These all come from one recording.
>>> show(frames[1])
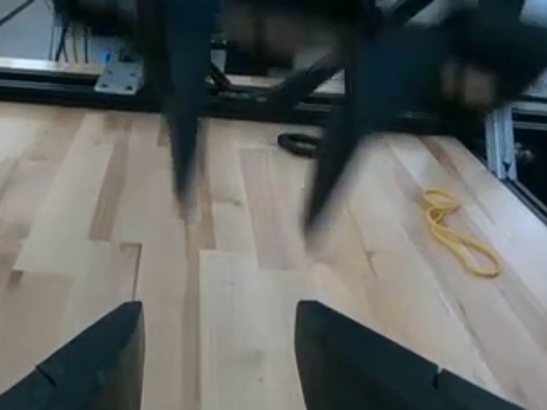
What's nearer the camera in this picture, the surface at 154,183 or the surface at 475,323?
surface at 475,323
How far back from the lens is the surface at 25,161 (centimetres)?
48.8
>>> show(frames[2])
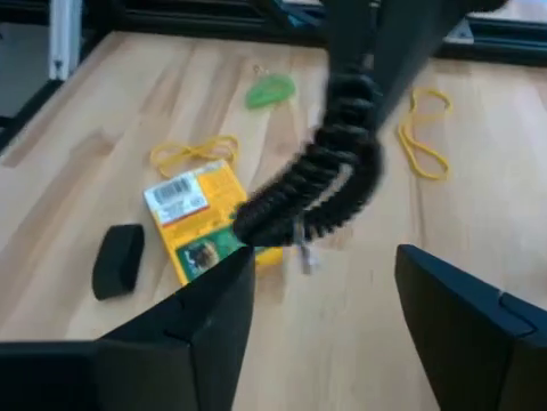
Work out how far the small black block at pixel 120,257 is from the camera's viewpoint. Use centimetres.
25.2
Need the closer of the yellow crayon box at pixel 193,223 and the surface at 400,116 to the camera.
yellow crayon box at pixel 193,223
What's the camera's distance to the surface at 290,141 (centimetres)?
34.9
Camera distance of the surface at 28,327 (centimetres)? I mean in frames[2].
25.0
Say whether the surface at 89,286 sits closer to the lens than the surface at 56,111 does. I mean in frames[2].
Yes
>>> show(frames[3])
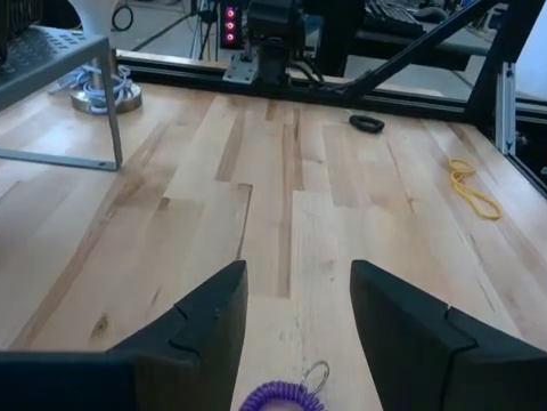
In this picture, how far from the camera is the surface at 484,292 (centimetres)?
31.2
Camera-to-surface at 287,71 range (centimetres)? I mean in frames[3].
63.9
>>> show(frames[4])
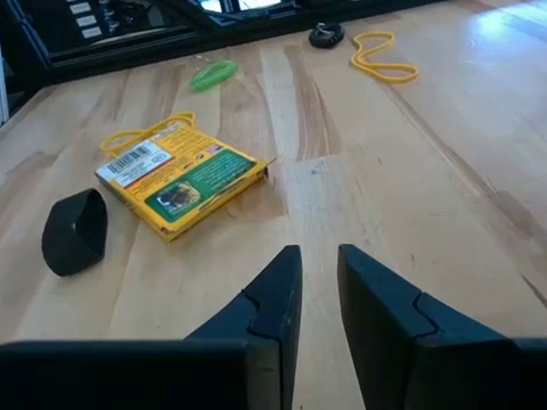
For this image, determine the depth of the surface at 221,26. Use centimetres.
44.6
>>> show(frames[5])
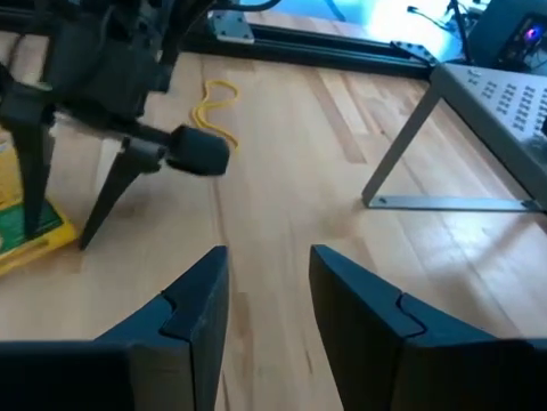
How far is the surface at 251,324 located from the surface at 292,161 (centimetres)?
17.6
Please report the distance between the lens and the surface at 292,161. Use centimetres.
36.9
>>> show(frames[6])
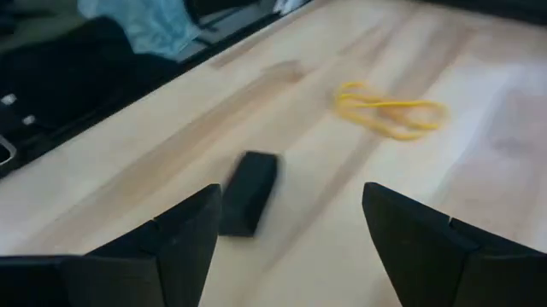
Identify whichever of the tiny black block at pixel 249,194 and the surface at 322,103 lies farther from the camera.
surface at 322,103
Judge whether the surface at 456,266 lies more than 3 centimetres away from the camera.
Yes
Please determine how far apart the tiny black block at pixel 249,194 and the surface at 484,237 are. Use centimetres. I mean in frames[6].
10.0
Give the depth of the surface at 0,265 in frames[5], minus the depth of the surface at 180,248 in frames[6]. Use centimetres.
14.9
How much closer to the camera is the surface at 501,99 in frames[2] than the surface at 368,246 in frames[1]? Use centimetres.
7.9
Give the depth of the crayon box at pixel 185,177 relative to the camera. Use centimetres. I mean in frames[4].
22.7
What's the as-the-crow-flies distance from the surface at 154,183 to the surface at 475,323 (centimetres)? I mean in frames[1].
28.1
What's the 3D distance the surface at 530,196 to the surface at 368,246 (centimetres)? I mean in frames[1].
22.5
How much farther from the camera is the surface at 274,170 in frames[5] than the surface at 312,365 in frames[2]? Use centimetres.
12.5
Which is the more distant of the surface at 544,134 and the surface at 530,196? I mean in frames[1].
surface at 544,134
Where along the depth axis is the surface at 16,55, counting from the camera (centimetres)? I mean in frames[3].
26.0
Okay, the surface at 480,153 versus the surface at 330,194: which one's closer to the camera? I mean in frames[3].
surface at 330,194
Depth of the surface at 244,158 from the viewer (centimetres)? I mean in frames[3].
45.4
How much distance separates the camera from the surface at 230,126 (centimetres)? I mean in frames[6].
21.5
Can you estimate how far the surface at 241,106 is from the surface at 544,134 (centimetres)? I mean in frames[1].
37.2
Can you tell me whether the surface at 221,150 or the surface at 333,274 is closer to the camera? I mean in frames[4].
surface at 333,274
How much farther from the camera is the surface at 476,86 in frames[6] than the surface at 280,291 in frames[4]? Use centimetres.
14.3
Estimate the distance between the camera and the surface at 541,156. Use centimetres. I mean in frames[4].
19.5
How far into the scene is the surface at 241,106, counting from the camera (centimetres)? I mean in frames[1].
66.0
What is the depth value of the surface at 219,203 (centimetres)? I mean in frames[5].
30.7
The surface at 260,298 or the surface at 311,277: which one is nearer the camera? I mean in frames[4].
surface at 260,298
